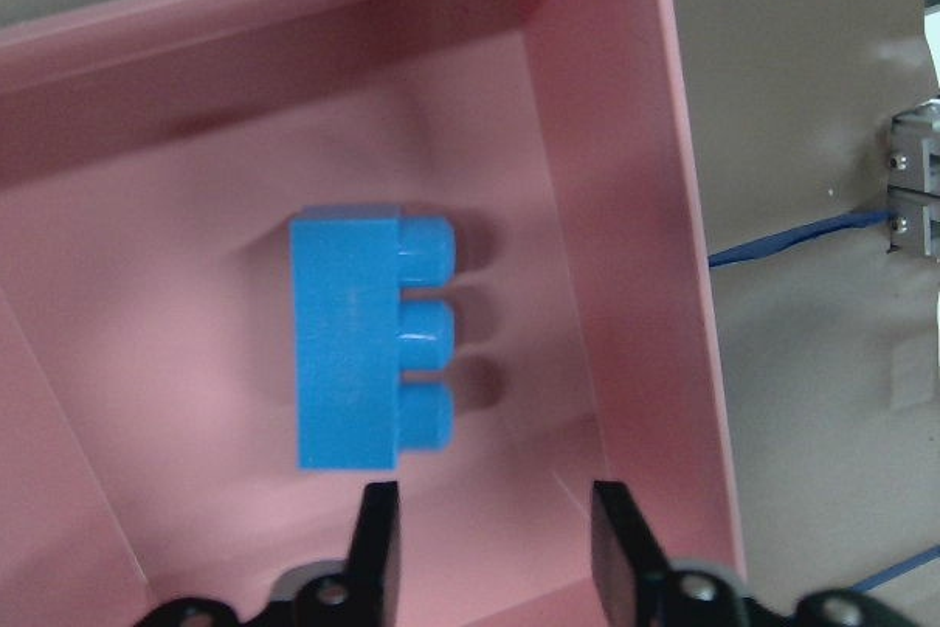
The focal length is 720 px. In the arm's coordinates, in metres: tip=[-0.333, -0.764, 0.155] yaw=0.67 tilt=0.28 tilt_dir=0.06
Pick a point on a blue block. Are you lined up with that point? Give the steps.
Blue block: pixel (362, 336)
Spot straight below the gripper: (409, 330)
Gap right in the picture ≈ -0.018 m
Gap up in the picture ≈ -0.001 m
Picture right, in the arm's axes = (cos(yaw), sin(yaw)) = (cos(0.67), sin(0.67)) = (0.784, 0.621)
Picture up, in the arm's axes = (-sin(yaw), cos(yaw)) = (-0.621, 0.784)
Move = gap right × picture right + gap up × picture up = -0.018 × (0.784, 0.621) + (-0.001) × (-0.621, 0.784) = (-0.013, -0.012) m
New position = tip + move = (-0.333, -0.764) + (-0.013, -0.012) = (-0.346, -0.776) m
Distance to move = √((-0.013)² + (-0.012)²) = 0.018 m
Lined up (within 0.02 m)? 0.018 < 0.02, so yes
